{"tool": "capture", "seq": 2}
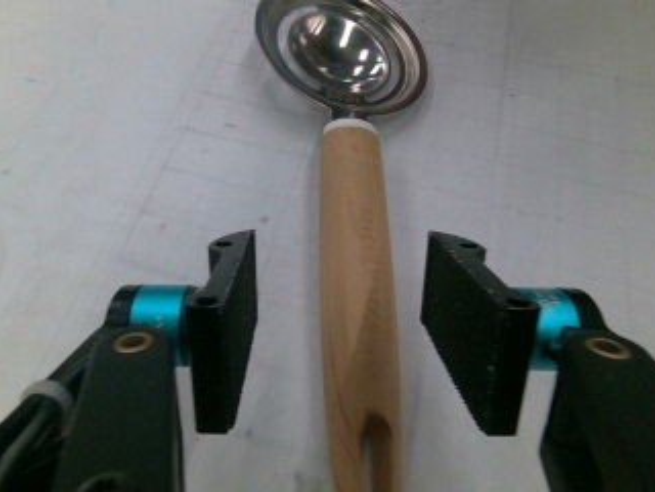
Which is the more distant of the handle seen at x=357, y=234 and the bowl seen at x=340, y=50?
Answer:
Between the handle seen at x=357, y=234 and the bowl seen at x=340, y=50, the more distant from the lens is the bowl.
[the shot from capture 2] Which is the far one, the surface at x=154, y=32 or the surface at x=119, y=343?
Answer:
As for the surface at x=154, y=32 and the surface at x=119, y=343, the farther away is the surface at x=154, y=32.
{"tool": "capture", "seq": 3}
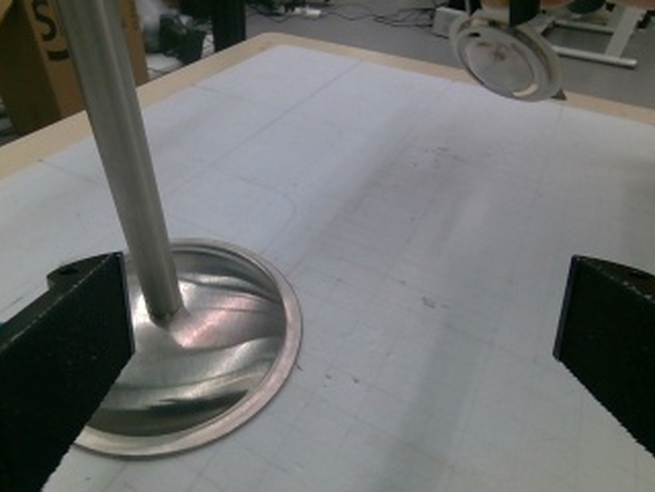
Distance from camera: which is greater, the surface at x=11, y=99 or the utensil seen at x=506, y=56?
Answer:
Checking the surface at x=11, y=99 against the utensil seen at x=506, y=56, the farther from the camera turns out to be the surface at x=11, y=99.
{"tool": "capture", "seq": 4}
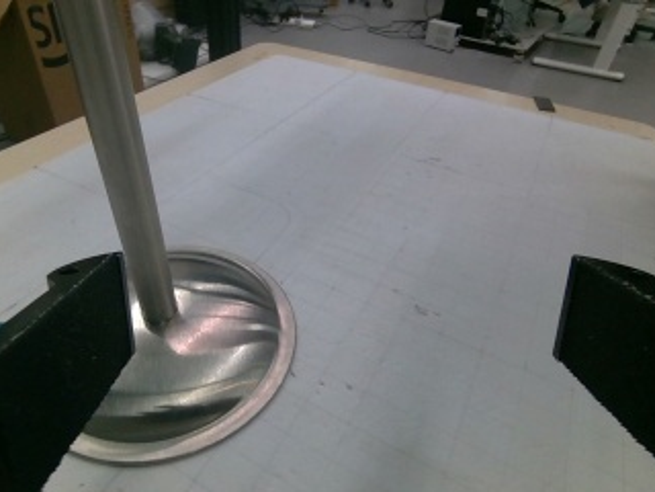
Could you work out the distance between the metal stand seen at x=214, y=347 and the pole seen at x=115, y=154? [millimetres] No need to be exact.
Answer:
Measured in 3D, the distance from the metal stand seen at x=214, y=347 to the pole seen at x=115, y=154 is 117 mm.
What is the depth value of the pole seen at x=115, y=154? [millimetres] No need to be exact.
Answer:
The distance between the lens and the pole seen at x=115, y=154 is 170 mm.
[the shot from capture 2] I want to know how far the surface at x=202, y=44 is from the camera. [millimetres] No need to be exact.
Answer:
The surface at x=202, y=44 sits 190 mm from the camera.
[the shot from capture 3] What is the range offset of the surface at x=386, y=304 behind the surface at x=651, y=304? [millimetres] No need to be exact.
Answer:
Taking the surface at x=651, y=304 as the reference, the surface at x=386, y=304 is farther away by 202 mm.
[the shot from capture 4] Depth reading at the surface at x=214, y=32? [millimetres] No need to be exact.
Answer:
The z-distance from the camera to the surface at x=214, y=32 is 1193 mm.
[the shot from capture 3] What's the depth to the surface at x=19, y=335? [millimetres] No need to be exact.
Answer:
The surface at x=19, y=335 lies at roughly 60 mm from the camera.
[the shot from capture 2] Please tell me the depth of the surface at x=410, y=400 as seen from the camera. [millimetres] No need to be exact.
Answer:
The camera's distance to the surface at x=410, y=400 comes out to 131 mm.
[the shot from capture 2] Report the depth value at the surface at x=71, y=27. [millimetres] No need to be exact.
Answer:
The estimated depth of the surface at x=71, y=27 from the camera is 190 mm.
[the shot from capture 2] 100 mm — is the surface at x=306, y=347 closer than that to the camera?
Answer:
no
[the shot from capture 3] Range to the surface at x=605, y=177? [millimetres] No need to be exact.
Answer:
The camera's distance to the surface at x=605, y=177 comes out to 409 mm.
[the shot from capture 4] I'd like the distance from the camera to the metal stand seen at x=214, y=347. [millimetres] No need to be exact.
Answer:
The metal stand seen at x=214, y=347 lies at roughly 240 mm from the camera.
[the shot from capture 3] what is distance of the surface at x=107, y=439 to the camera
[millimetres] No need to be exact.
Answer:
The surface at x=107, y=439 is at a depth of 192 mm.
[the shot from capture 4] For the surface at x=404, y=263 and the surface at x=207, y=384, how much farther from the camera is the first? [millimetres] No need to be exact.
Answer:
The camera's distance to the surface at x=404, y=263 is greater than its distance to the surface at x=207, y=384 by 88 mm.
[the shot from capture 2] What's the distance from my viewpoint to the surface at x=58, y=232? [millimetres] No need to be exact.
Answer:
The photo places the surface at x=58, y=232 at a depth of 146 mm.
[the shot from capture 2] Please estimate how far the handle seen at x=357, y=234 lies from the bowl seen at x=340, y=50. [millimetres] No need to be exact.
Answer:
The bowl seen at x=340, y=50 lies at a distance from the handle seen at x=357, y=234 of about 96 mm.
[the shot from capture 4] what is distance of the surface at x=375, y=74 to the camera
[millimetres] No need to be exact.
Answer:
Measured from the camera, the surface at x=375, y=74 is 615 mm away.
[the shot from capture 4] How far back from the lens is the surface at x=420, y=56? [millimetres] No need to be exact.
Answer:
The surface at x=420, y=56 is at a depth of 2690 mm.
